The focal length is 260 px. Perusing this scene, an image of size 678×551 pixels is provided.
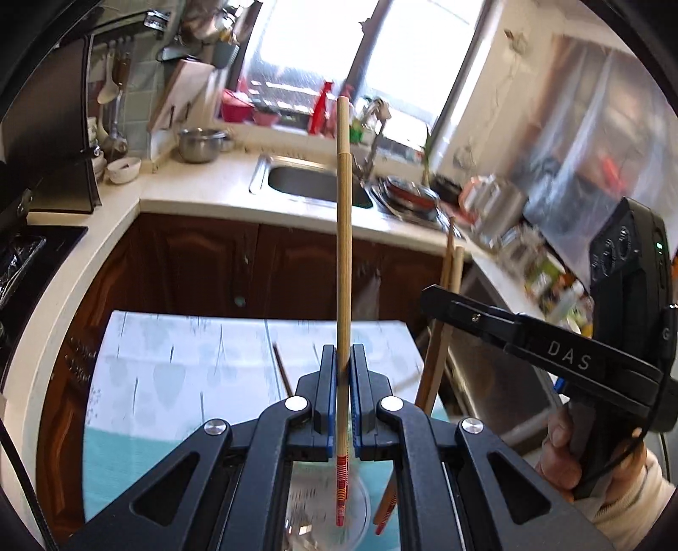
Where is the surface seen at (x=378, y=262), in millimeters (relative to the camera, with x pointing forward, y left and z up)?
(769, -121, 77)

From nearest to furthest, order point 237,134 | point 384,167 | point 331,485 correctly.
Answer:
point 331,485 < point 237,134 < point 384,167

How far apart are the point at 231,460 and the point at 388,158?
118.9cm

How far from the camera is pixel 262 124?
2.859 ft

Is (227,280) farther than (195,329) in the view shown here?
Yes

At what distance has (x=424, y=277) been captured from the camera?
0.851 m

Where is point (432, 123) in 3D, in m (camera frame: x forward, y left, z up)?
(1.032, -0.464, 0.803)

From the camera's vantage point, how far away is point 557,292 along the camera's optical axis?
25.11 inches

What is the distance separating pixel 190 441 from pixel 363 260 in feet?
2.366

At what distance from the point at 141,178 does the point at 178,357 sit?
1.801 feet

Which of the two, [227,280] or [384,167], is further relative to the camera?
[384,167]

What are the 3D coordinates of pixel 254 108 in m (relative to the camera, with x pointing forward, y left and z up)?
(0.831, 0.331, 0.722)

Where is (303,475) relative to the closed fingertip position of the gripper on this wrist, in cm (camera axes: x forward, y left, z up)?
(15.7, 4.6, -21.9)

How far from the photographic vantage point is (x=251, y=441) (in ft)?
0.202

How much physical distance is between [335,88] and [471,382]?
1282mm

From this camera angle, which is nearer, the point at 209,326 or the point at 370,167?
the point at 209,326

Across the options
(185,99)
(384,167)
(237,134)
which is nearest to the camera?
(185,99)

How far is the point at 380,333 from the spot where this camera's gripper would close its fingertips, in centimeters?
42.5

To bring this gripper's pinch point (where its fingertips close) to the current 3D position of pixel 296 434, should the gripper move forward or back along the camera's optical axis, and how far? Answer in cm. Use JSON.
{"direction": "back", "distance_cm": 6.3}

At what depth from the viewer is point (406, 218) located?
806 millimetres

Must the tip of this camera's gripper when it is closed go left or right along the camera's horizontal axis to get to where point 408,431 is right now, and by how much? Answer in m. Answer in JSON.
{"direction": "right", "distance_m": 0.020}

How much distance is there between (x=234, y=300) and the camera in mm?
760

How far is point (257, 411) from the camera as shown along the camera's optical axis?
339 millimetres

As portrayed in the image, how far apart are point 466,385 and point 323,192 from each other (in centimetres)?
80.1

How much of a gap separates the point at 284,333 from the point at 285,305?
1.198ft

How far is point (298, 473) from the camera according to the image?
0.288m

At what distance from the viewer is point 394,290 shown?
0.863 meters
